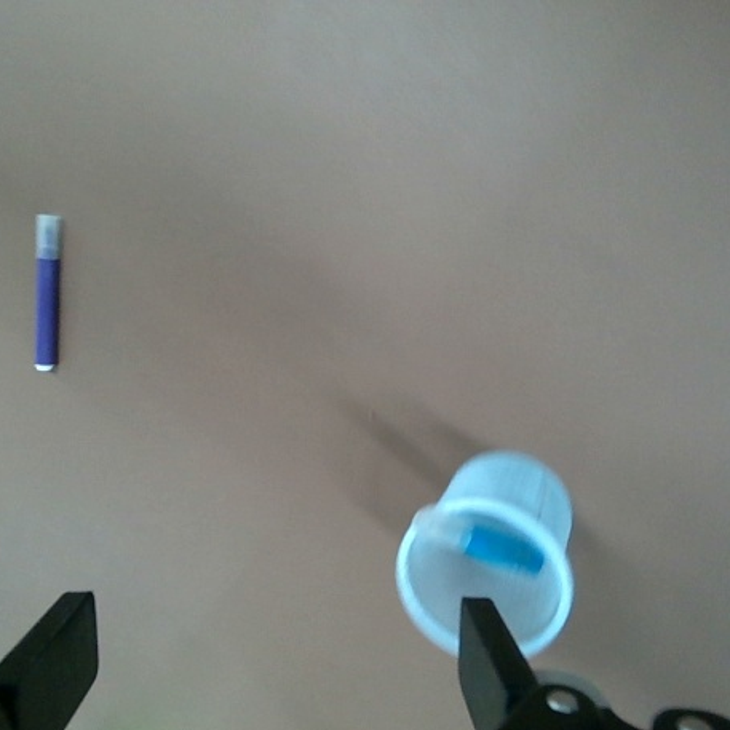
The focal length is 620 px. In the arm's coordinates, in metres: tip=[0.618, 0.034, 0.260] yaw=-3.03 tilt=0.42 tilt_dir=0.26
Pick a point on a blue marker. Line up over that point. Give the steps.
Blue marker: at (50, 224)
Where the gripper would land: (469, 409)
Gap right in the picture: about -0.341 m
Gap up in the picture: about 0.132 m
Picture right, in the arm's axes = (cos(yaw), sin(yaw)) = (cos(-3.03), sin(-3.03)) = (-0.994, -0.111)
Picture up, in the arm's axes = (-sin(yaw), cos(yaw)) = (0.111, -0.994)
Move = gap right * picture right + gap up * picture up = -0.341 * (-0.994, -0.111) + 0.132 * (0.111, -0.994) = (0.354, -0.093) m
New position = tip + move = (0.618, 0.034) + (0.354, -0.093) = (0.972, -0.059) m
Length of the move = sqrt(0.354^2 + (-0.093)^2) = 0.366 m
Lined up before the move (within 0.02 m)? 0.366 >= 0.02, so no
